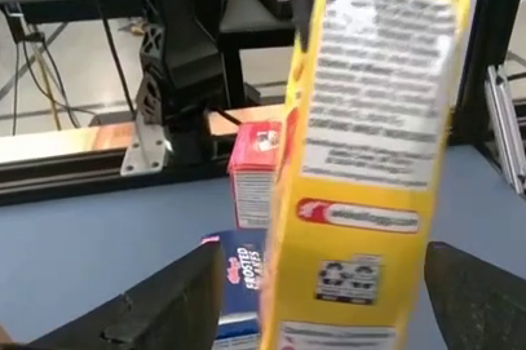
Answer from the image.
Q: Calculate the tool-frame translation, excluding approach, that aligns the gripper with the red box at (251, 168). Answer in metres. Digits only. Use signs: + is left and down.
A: (+0.039, +0.041)
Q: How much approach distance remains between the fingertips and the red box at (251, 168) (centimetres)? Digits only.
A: 20.9
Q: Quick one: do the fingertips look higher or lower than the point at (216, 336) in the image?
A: higher
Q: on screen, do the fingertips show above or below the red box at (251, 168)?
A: below
